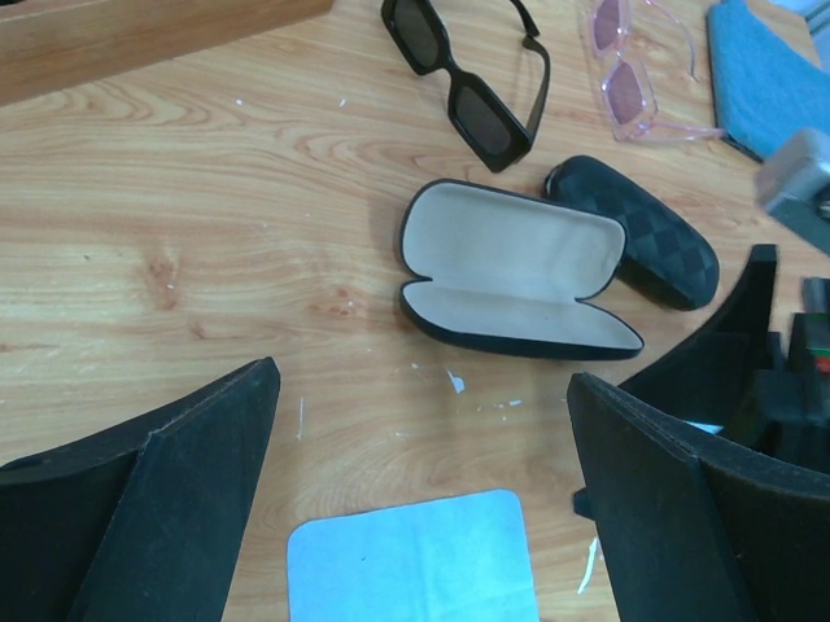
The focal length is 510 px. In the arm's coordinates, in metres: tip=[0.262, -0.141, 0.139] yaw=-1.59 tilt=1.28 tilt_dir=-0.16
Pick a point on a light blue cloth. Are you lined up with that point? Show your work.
Light blue cloth: pixel (442, 560)
Spot straight below the gripper: (316, 434)
Error right in the image ≈ 0.074 m
Error up in the image ≈ -0.060 m
Image right, in the arm's axes = (cos(yaw), sin(yaw)) = (cos(-1.59), sin(-1.59)) = (-0.019, -1.000)
Image up, in the arm's axes = (-sin(yaw), cos(yaw)) = (1.000, -0.019)
Move = error right × image right + error up × image up = 0.074 × (-0.019, -1.000) + (-0.060) × (1.000, -0.019) = (-0.061, -0.073) m
Goal = tip + move = (0.262, -0.141) + (-0.061, -0.073) = (0.201, -0.214) m
Length of the move = √((-0.061)² + (-0.073)²) = 0.095 m
Lined up (within 0.02 m)? 0.095 ≥ 0.02, so no
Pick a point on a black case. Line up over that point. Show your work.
Black case: pixel (669, 264)
Spot straight below the gripper: (316, 434)
Error right in the image ≈ 0.233 m
Error up in the image ≈ 0.134 m
Image right, in the arm's axes = (cos(yaw), sin(yaw)) = (cos(-1.59), sin(-1.59)) = (-0.019, -1.000)
Image up, in the arm's axes = (-sin(yaw), cos(yaw)) = (1.000, -0.019)
Move = error right × image right + error up × image up = 0.233 × (-0.019, -1.000) + 0.134 × (1.000, -0.019) = (0.130, -0.236) m
Goal = tip + move = (0.262, -0.141) + (0.130, -0.236) = (0.392, -0.377) m
Length of the move = √(0.130² + (-0.236)²) = 0.269 m
Lined up already (within 0.02 m)? 0.269 ≥ 0.02, so no
